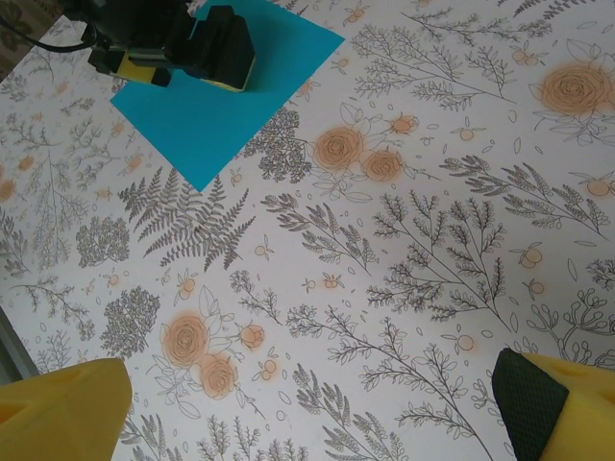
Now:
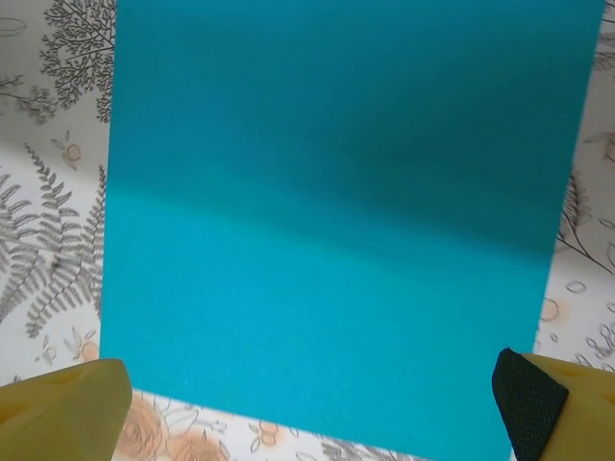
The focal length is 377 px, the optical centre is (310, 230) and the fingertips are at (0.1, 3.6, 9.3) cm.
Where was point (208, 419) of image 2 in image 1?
[235, 349]
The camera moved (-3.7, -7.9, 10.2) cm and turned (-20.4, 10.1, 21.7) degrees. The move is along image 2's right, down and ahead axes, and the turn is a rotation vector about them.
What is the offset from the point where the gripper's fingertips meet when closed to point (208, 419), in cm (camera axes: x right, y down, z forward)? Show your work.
Match in image 1: (235, 349)
Lens distortion: small
Corrected for the turn = (235, 349) rotated by (20.4, -10.1, -21.7) degrees = (195, 247)
Shift in y = 247 - 419 = -172 px
Pixels from centre = 247 - 230 = 17 px
Depth = (focal length * move down - pixels from centre * move ahead) / shift = (377 * (-7.9) - 17 * 10.2) / (-172) = (-2978.3 - 173.4) / (-172) = -3151.7 / (-172) = 18.3 cm
Right of the camera = (x - centre x) * depth / focal length = (208 - 310) * 18.3 / 377 = -5.0 cm
Down from the camera = (y - centre y) * depth / focal length = (419 - 230) * 18.3 / 377 = 9.2 cm
Offset = (right, down, depth) - fingertips = (-5.0, 9.2, 18.3) - (0.1, 3.6, 9.3) = (-5.1, 5.6, 9.0) cm
Is that point where the fingertips would close? no
